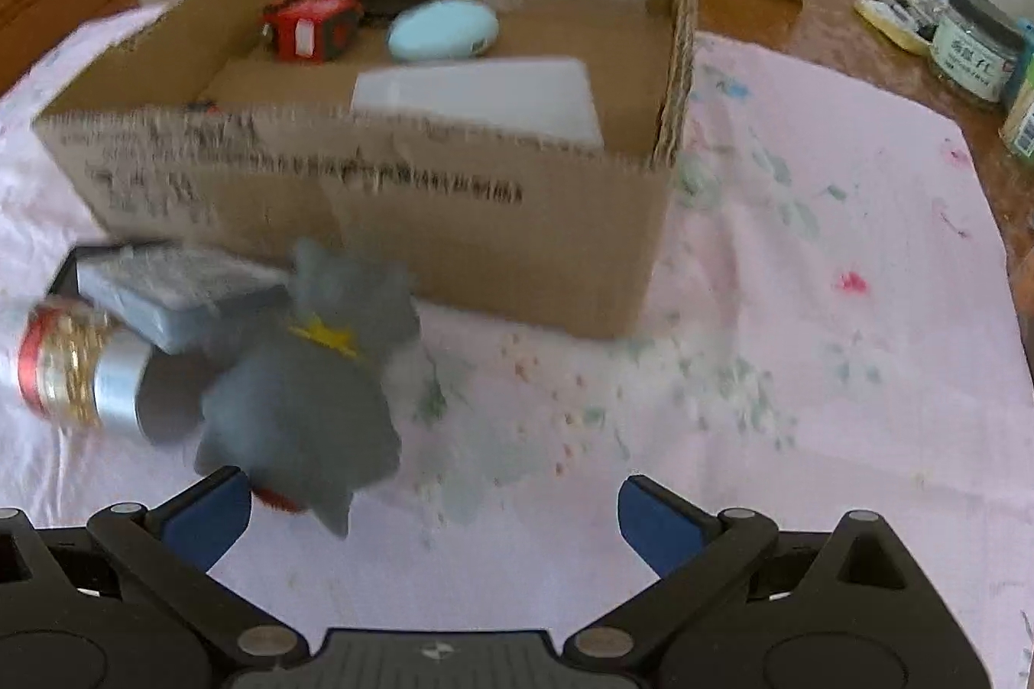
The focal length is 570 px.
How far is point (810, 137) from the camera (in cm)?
23.1
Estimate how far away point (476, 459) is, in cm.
17.0
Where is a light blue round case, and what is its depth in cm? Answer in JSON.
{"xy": [445, 29], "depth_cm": 24.8}
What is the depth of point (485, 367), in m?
0.185
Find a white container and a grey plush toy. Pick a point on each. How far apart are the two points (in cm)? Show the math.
White container: at (542, 98), depth ≈ 17.1 cm
Grey plush toy: at (301, 415), depth ≈ 13.8 cm
Gap across the image ≈ 11.9 cm
Depth gap = 17.1 - 13.8 = 3.3 cm
Total distance = √(gap across the image² + depth gap²) = √(11.9² + 3.3²) = 12.3 cm
